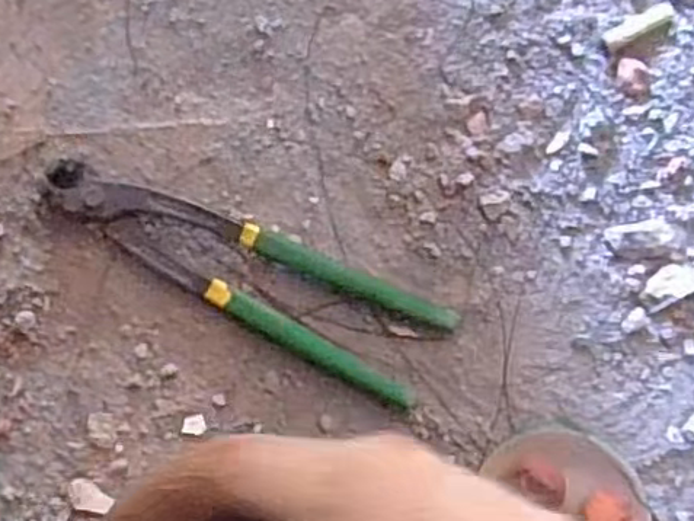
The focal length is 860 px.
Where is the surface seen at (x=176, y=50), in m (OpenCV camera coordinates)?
(-0.087, -0.107, 0.438)

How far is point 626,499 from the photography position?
1.526 feet

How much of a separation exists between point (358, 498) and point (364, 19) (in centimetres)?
26.3

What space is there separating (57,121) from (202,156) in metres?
0.076

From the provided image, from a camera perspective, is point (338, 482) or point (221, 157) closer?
point (338, 482)

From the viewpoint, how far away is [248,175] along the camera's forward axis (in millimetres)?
450

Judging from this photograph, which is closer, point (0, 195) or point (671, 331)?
point (0, 195)

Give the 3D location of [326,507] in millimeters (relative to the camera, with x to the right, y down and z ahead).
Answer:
(-6, 77, 271)

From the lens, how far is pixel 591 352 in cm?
48.5

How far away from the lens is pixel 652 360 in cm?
49.1

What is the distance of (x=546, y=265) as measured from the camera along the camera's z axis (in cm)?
47.2

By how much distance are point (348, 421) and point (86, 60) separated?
0.772 ft

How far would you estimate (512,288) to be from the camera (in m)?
0.473

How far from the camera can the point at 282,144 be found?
17.70 inches

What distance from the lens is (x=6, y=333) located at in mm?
447

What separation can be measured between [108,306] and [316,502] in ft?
0.721

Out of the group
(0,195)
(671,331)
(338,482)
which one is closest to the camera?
(338,482)

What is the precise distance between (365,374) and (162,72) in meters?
0.193

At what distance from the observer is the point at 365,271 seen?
0.463 meters

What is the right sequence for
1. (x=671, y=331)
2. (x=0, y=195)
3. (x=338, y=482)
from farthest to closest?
(x=671, y=331) > (x=0, y=195) > (x=338, y=482)

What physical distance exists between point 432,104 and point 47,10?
201mm

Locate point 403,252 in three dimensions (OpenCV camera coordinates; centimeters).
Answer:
(3.0, -0.4, 46.3)

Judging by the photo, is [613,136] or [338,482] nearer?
[338,482]
